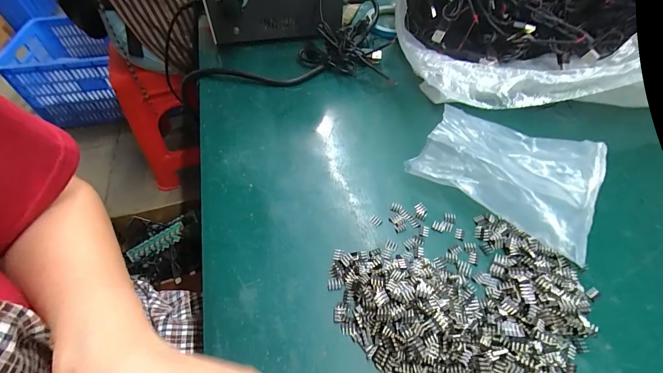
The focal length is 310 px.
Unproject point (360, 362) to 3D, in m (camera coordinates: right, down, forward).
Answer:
(0.019, 0.117, 0.209)

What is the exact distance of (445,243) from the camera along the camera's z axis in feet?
0.862

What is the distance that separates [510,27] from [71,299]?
50.0cm

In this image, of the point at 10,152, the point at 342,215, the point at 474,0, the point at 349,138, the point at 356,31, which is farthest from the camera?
the point at 356,31

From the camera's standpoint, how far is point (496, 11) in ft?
1.297

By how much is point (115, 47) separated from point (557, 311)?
40.08 inches

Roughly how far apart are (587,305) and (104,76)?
4.752 feet

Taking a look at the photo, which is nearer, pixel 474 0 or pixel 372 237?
pixel 372 237

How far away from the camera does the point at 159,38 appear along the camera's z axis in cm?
74.1

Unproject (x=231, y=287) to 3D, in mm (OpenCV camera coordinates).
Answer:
(-76, 77, 239)

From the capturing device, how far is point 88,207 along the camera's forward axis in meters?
0.245

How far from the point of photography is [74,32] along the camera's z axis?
1.254 meters

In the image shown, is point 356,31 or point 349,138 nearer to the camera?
point 349,138

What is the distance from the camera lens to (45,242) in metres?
0.202

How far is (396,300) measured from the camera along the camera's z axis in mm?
216

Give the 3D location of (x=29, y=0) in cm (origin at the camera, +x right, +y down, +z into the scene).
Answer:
(-147.9, -91.2, 153.6)

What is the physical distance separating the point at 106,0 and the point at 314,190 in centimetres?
72.8

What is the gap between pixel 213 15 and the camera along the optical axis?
397 mm

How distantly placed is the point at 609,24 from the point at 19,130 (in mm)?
638

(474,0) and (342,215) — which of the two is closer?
(342,215)

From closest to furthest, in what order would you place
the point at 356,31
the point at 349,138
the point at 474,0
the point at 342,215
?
the point at 342,215 → the point at 349,138 → the point at 474,0 → the point at 356,31

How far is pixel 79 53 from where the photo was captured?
4.299 feet

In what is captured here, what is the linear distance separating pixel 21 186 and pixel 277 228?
16.5 cm
